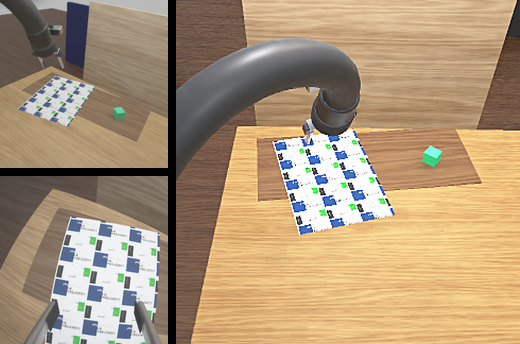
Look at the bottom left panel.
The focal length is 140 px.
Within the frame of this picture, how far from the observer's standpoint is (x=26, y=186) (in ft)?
4.530

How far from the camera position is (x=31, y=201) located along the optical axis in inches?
51.47

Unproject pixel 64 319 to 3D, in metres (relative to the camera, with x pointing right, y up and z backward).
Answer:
(-0.040, -0.112, -0.248)

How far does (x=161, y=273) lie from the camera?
260 millimetres

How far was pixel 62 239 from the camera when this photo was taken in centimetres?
29.2

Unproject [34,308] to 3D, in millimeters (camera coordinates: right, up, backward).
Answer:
(-103, -95, -259)

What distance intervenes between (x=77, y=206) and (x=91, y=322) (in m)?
0.256

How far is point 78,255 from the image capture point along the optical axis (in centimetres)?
28.1

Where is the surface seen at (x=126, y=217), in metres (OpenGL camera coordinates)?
(0.096, 0.100, -0.302)

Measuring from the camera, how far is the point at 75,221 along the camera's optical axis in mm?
302

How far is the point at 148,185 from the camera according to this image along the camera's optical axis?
51.7 cm

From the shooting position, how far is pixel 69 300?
0.845ft

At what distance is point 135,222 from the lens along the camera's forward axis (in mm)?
297
